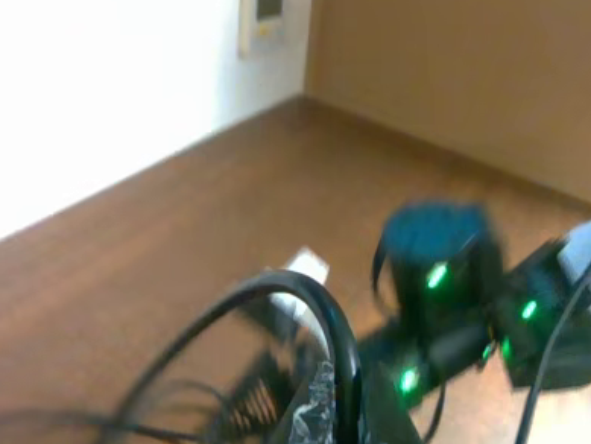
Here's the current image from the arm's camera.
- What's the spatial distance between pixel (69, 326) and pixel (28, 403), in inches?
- 3.6 inches
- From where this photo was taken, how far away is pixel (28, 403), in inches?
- 19.0 inches
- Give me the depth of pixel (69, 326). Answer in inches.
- 21.8 inches
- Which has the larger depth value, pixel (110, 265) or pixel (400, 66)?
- pixel (400, 66)
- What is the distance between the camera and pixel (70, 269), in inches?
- 24.5 inches
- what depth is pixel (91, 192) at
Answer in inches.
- 29.3 inches
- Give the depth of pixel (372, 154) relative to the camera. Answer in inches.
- 36.9 inches
